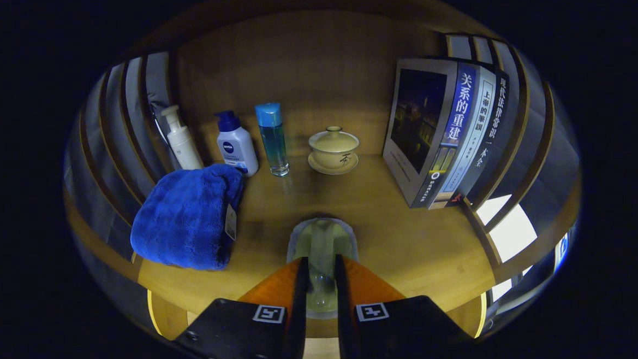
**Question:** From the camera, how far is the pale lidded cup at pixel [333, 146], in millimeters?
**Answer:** Around 285 mm

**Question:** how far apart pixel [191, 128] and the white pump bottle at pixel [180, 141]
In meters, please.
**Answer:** Around 0.095 m

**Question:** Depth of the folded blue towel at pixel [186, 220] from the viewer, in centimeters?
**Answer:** Around 16.5 cm

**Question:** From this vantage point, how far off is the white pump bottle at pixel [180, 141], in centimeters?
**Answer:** Around 25.3 cm

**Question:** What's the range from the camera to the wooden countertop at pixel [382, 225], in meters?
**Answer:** Around 0.234 m

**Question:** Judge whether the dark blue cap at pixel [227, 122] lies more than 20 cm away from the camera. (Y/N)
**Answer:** Y

